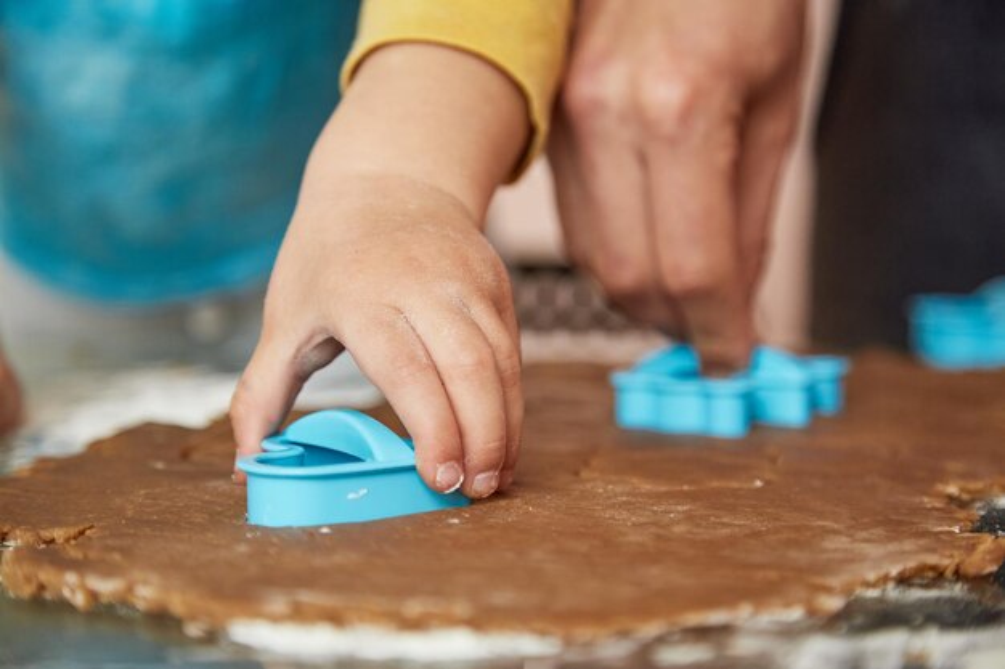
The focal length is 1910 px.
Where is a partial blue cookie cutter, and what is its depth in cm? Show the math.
Pixel: (728, 397)
Edge pixels: (615, 398), (843, 387)
Size in the image = √((843 − 615)² + (398 − 387)²) = 228 px
Physical size ≈ 7.2 cm
Distance from the camera = focal length × physical size / size in the image = 1910 × 7.2 / 228 = 60.3 cm
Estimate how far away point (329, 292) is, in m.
0.48
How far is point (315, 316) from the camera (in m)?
0.48
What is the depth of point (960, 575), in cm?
43.0
